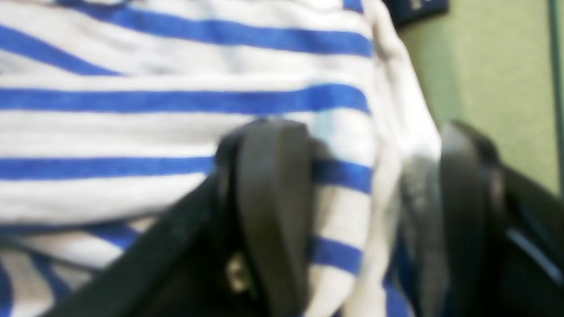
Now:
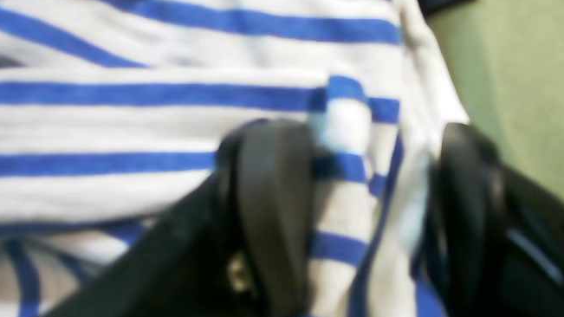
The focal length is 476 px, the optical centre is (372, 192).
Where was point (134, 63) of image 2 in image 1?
[111, 72]
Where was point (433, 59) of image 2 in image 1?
[404, 70]
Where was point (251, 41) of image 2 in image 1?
[227, 50]
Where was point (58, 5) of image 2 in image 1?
[35, 15]
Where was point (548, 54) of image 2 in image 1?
[515, 67]
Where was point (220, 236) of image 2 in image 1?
on the gripper
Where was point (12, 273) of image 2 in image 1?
out of view
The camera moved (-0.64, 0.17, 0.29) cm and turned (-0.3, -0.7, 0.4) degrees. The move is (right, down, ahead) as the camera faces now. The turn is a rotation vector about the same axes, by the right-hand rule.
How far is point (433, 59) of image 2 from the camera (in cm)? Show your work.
Same point in image 1: (404, 70)
Lens distortion: small
With the camera's turn undone = (404, 70) rotated by (0.3, 0.7, -0.4) degrees = (409, 67)
Shift in x = 409 - 433 = -24 px
Pixels from centre = 409 - 372 = 37 px
Depth = (focal length · move right - pixels from centre · move ahead) / shift = (476 · (-0.64) - 37 · 0.29) / (-24) = (-304.64 - 10.73) / (-24) = -315.37 / (-24) = 13.1 cm
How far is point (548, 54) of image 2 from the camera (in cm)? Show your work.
Same point in image 1: (515, 67)
Lens distortion: small
With the camera's turn undone = (515, 67) rotated by (0.3, 0.7, -0.4) degrees = (521, 63)
Shift in x = 521 - 548 = -27 px
Pixels from centre = 521 - 372 = 149 px
Depth = (focal length · move right - pixels from centre · move ahead) / shift = (476 · (-0.64) - 149 · 0.29) / (-27) = (-304.64 - 43.21) / (-27) = -347.85 / (-27) = 12.9 cm
